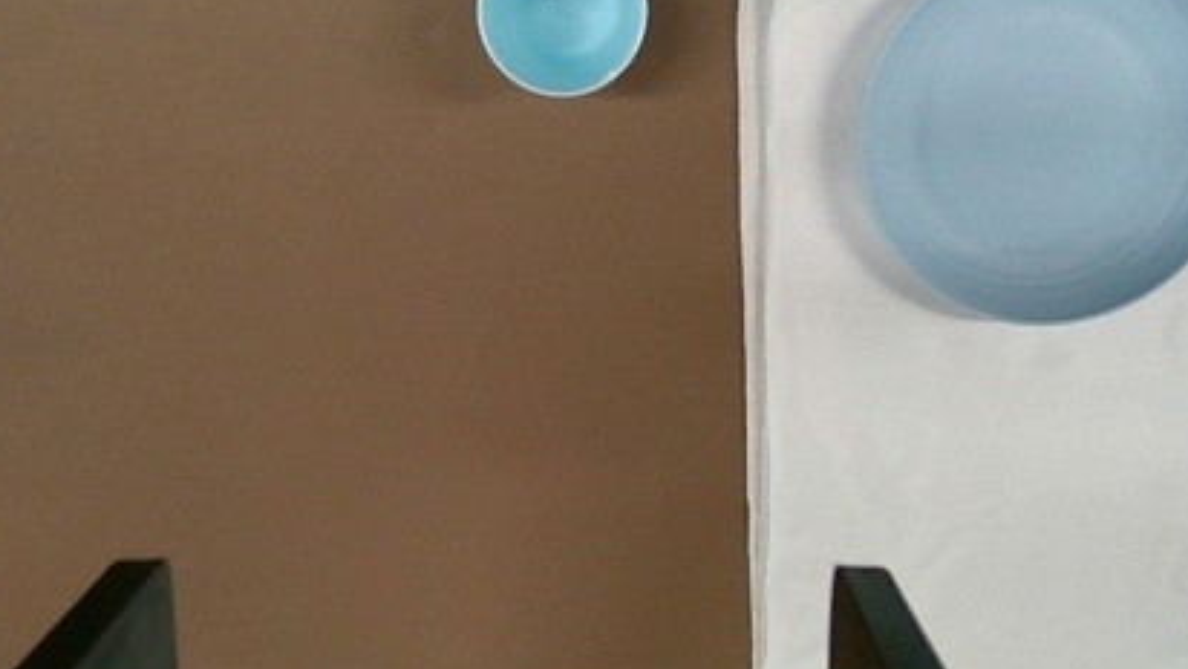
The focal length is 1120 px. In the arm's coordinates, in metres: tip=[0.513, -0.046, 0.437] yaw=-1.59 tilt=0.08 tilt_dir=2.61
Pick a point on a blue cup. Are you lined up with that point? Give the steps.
Blue cup: pixel (563, 12)
Where the gripper would land: (585, 195)
Gap right in the picture ≈ -0.009 m
Gap up in the picture ≈ 0.096 m
Picture right, in the arm's axes = (cos(yaw), sin(yaw)) = (cos(-1.59), sin(-1.59)) = (-0.019, -1.000)
Picture up, in the arm's axes = (-sin(yaw), cos(yaw)) = (1.000, -0.019)
Move = gap right × picture right + gap up × picture up = -0.009 × (-0.019, -1.000) + 0.096 × (1.000, -0.019) = (0.096, 0.007) m
Goal = tip + move = (0.513, -0.046) + (0.096, 0.007) = (0.609, -0.039) m
Length of the move = √(0.096² + 0.007²) = 0.096 m
Lined up (within 0.02 m)? 0.096 ≥ 0.02, so no
